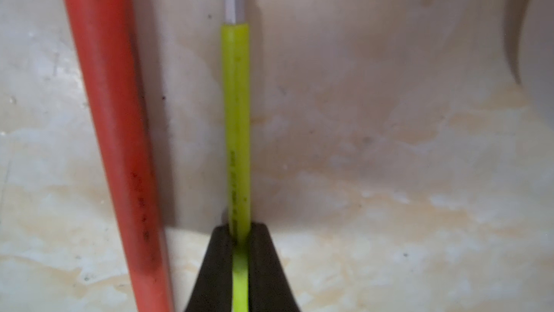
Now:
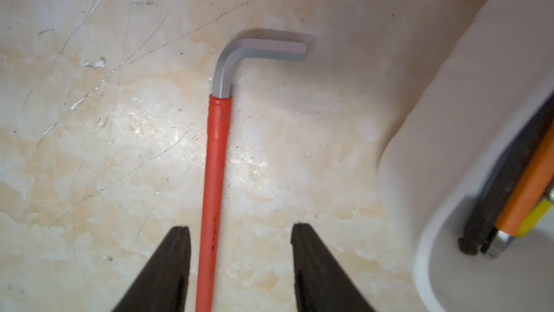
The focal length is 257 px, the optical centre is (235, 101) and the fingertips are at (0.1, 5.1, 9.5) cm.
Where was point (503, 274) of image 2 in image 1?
out of view
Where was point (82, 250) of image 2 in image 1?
out of view
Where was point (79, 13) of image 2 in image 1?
out of view
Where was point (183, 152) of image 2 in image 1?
[30, 27]
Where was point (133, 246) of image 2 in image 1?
[0, 245]
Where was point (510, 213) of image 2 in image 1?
out of view
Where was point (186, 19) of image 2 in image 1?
out of view
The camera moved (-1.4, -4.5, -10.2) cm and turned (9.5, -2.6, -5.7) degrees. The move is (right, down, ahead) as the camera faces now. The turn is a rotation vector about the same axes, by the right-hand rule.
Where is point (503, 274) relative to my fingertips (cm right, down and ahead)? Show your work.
Match in image 1: out of view, so can't triangulate
Depth ~ 17.5 cm
Right of the camera ~ 18.3 cm
Down from the camera ~ 11.1 cm
From the fingertips = (right, down, depth) - fingertips = (18.3, 11.1, 17.5) - (0.1, 5.1, 9.5) = (18.2, 6.0, 8.0) cm
Is that point where the fingertips would close? no
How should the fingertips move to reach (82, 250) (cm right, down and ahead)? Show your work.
Match in image 1: out of view, so can't triangulate
Depth ~ 19.9 cm
Right of the camera ~ -11.8 cm
Down from the camera ~ 10.8 cm
From the fingertips = (right, down, depth) - fingertips = (-11.8, 10.8, 19.9) - (0.1, 5.1, 9.5) = (-11.9, 5.7, 10.4) cm
Is that point where the fingertips would close? no
